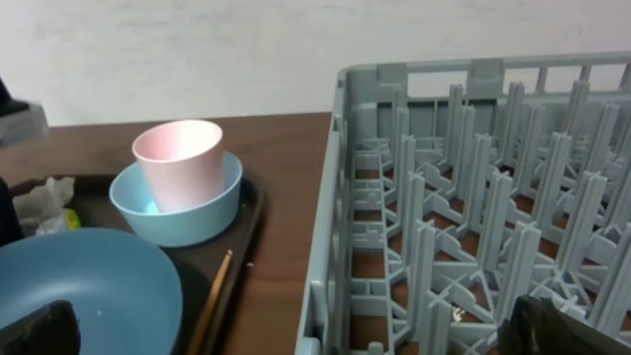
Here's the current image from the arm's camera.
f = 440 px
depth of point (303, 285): 33.1 cm
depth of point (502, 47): 56.6 cm
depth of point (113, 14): 55.7 cm
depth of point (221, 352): 28.1 cm
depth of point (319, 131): 56.3 cm
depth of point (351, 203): 38.2 cm
